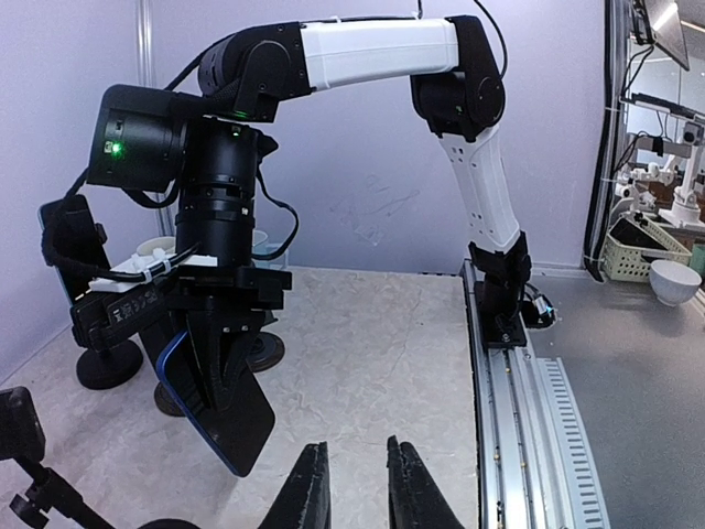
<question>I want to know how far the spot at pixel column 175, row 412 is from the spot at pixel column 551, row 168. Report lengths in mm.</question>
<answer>781 millimeters</answer>
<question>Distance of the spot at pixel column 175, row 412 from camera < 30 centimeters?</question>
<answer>No</answer>
